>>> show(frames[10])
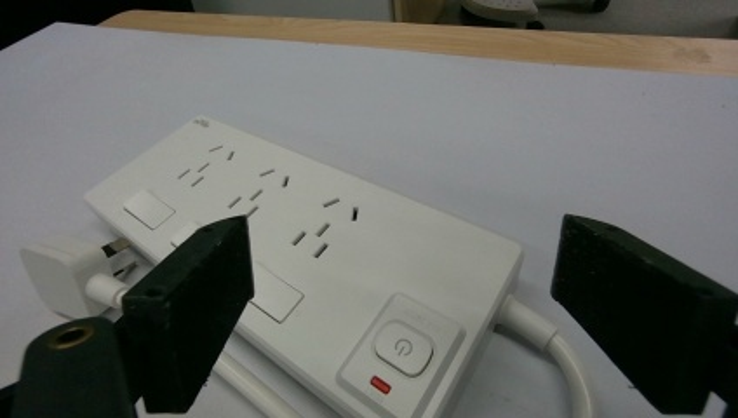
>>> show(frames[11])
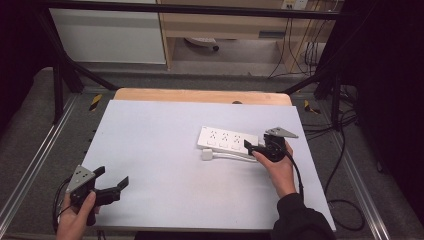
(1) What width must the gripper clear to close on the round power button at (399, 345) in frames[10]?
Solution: Around 1.3 centimeters
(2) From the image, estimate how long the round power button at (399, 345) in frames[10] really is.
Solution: Around 1.9 centimeters
